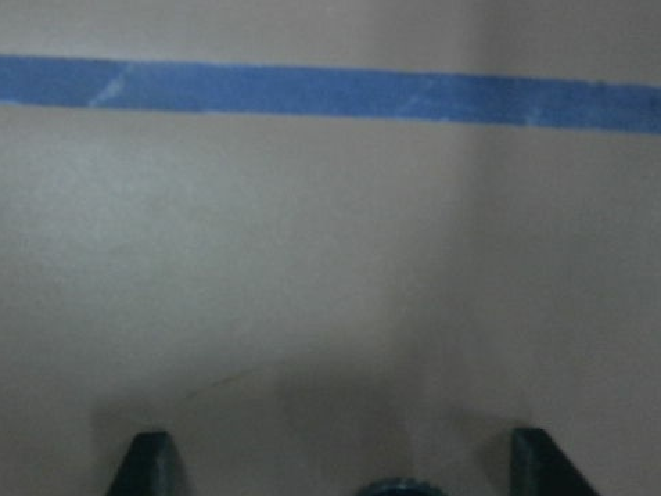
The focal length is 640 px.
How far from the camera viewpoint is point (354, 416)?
0.15 metres

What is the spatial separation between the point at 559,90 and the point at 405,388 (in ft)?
0.24

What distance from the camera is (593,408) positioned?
0.15 m

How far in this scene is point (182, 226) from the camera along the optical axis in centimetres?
13.7

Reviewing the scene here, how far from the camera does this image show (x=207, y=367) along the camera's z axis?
0.470ft

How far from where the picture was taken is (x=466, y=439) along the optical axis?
0.15 m

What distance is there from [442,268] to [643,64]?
0.06 metres

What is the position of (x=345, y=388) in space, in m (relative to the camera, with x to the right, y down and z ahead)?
(0.003, 0.032, 0.147)

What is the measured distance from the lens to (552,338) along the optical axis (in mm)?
148

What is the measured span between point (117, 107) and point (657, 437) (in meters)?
0.14

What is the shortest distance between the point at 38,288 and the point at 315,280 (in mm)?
61

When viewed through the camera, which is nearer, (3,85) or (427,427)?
(3,85)

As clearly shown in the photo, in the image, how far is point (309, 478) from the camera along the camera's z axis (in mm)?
150

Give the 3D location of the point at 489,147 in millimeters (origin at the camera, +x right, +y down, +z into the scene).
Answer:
(34, -21, 139)

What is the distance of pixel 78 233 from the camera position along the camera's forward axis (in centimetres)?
13.5

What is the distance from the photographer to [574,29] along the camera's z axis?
13.6 centimetres

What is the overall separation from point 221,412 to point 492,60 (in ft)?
0.32

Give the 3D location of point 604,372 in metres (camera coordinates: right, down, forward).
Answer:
(0.062, 0.028, 0.151)

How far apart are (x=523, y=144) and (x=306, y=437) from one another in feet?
0.26

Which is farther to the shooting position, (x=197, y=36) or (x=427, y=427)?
(x=427, y=427)
